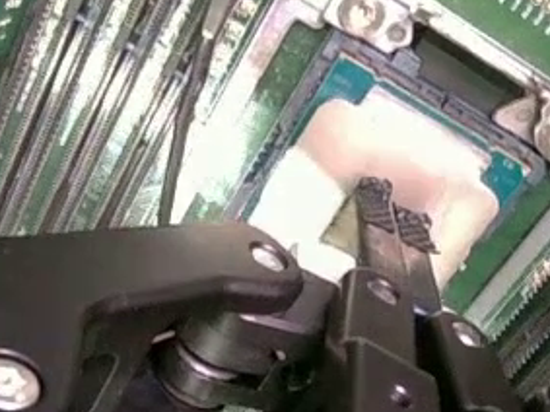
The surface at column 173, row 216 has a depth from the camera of 6.6 in.
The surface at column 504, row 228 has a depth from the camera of 6.5 in.
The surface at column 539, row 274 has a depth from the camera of 6.6 in.
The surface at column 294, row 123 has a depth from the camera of 6.2 in.
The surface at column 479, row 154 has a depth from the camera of 6.0 in.
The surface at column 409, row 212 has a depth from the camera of 6.1 in.
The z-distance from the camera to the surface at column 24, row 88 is 6.2 in.
